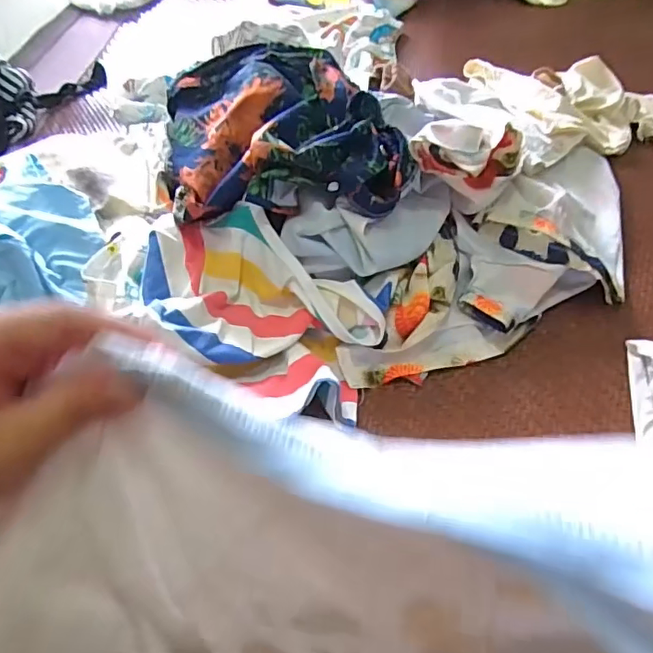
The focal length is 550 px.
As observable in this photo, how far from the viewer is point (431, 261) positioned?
52.4 centimetres

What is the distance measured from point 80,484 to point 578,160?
2.111 feet

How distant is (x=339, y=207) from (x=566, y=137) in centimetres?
32.4

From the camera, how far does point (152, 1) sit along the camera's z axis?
3.577 feet

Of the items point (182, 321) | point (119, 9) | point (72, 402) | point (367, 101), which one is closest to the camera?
point (72, 402)

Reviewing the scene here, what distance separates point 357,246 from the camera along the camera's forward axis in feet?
1.639

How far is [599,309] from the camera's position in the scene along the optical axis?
1.791 ft

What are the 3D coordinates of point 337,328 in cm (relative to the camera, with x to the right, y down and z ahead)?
(0.9, 0.2, 48.7)

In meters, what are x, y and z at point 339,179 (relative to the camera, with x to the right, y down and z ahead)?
(0.012, -0.136, 0.508)

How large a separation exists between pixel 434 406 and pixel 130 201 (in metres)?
0.412

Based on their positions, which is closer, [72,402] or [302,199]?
[72,402]

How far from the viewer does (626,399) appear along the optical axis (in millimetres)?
483

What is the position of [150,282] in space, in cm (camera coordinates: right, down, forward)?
(-17.0, -4.3, 52.9)

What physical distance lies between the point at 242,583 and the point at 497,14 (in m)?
1.106

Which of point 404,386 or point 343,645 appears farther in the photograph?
point 404,386

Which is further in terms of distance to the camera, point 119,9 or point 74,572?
point 119,9

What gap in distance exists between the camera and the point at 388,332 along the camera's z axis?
1.636 ft

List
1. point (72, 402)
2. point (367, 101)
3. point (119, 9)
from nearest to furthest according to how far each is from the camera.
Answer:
point (72, 402) → point (367, 101) → point (119, 9)

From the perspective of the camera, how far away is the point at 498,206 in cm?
55.4

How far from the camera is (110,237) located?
60.3 cm

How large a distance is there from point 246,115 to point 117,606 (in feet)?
1.514

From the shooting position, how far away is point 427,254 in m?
0.529

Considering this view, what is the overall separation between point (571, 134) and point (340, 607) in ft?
2.048
